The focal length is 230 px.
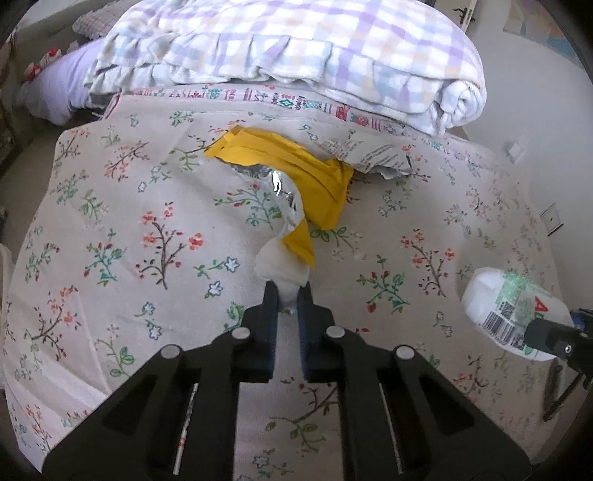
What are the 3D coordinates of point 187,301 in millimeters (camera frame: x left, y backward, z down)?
(59, -121, 40)

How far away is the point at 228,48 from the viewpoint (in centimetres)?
19.6

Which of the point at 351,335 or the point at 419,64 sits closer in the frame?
the point at 351,335

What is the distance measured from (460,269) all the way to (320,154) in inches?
6.48

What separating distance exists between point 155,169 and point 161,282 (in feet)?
0.331

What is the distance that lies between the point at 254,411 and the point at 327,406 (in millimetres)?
40

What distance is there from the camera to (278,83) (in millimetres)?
235

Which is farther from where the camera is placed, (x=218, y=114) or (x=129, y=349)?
(x=218, y=114)

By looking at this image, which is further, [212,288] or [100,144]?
[100,144]

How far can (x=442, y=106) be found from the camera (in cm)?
19.0

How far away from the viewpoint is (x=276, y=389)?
102mm

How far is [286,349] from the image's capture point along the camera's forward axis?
4.54 inches

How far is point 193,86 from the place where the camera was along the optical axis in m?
0.233

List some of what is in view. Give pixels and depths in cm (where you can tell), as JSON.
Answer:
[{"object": "floral bedspread", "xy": [148, 229], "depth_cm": 13.9}, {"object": "folded checked blanket", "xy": [296, 48], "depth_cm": 18.3}, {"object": "yellow foil-lined wrapper", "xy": [296, 174]}, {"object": "crumpled white tissue", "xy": [281, 268], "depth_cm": 11.7}, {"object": "purple pillow", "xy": [62, 88]}, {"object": "torn printed packet", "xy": [370, 154], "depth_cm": 17.0}]

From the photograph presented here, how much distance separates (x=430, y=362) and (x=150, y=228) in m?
0.218

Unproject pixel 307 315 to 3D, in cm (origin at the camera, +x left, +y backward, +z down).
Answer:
(-0.8, -9.0, 3.4)

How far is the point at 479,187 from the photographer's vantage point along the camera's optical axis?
23.1cm

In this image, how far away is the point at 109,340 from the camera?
96 millimetres
